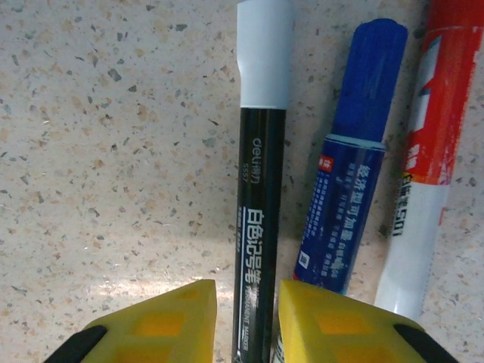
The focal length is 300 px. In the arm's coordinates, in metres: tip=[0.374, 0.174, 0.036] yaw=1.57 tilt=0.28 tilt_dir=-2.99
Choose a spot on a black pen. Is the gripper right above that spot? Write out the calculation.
Black pen: at (257, 228)
Going straight down, the gripper lands at: (248, 281)
Error right in the picture: about 0.003 m
Error up in the picture: about 0.020 m
Picture right, in the arm's axes = (cos(yaw), sin(yaw)) = (cos(1.57), sin(1.57)) = (0.001, 1.000)
Picture up, in the arm's axes = (-sin(yaw), cos(yaw)) = (-1.000, 0.001)
Move = error right * picture right + error up * picture up = 0.003 * (0.001, 1.000) + 0.020 * (-1.000, 0.001) = (-0.020, 0.003) m
Target = tip + move = (0.374, 0.174) + (-0.020, 0.003) = (0.354, 0.177) m
Distance to move = sqrt((-0.020)^2 + 0.003^2) = 0.02022 m
Lined up (within 0.02 m)? 0.02022 >= 0.02, so no
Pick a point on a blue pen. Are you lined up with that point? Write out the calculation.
Blue pen: at (344, 205)
Going straight down, the gripper lands at: (248, 281)
Error right in the picture: about 0.030 m
Error up in the picture: about 0.029 m
Picture right, in the arm's axes = (cos(yaw), sin(yaw)) = (cos(1.57), sin(1.57)) = (0.001, 1.000)
Picture up, in the arm's axes = (-sin(yaw), cos(yaw)) = (-1.000, 0.001)
Move = error right * picture right + error up * picture up = 0.030 * (0.001, 1.000) + 0.029 * (-1.000, 0.001) = (-0.029, 0.030) m
Target = tip + move = (0.374, 0.174) + (-0.029, 0.030) = (0.345, 0.204) m
Distance to move = sqrt((-0.029)^2 + 0.030^2) = 0.042 m
Lined up (within 0.02 m)? 0.042 >= 0.02, so no
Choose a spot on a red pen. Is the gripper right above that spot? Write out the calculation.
Red pen: at (431, 144)
Going straight down, the gripper lands at: (248, 281)
Error right in the picture: about 0.056 m
Error up in the picture: about 0.047 m
Picture right, in the arm's axes = (cos(yaw), sin(yaw)) = (cos(1.57), sin(1.57)) = (0.001, 1.000)
Picture up, in the arm's axes = (-sin(yaw), cos(yaw)) = (-1.000, 0.001)
Move = error right * picture right + error up * picture up = 0.056 * (0.001, 1.000) + 0.047 * (-1.000, 0.001) = (-0.047, 0.056) m
Target = tip + move = (0.374, 0.174) + (-0.047, 0.056) = (0.327, 0.230) m
Distance to move = sqrt((-0.047)^2 + 0.056^2) = 0.073 m
Lined up (within 0.02 m)? 0.073 >= 0.02, so no
